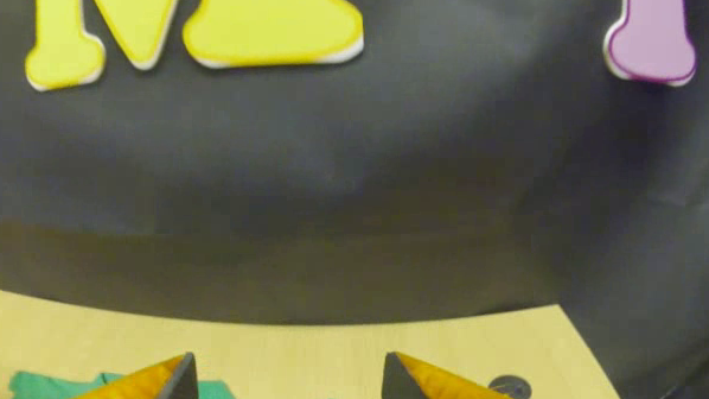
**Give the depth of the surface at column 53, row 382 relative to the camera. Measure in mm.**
287 millimetres

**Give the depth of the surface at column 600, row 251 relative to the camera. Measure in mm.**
418 millimetres

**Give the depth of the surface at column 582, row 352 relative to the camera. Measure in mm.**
403 millimetres

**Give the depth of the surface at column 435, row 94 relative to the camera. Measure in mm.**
301 millimetres

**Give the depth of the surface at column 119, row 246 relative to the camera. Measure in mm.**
360 millimetres

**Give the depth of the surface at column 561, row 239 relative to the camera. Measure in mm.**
404 millimetres

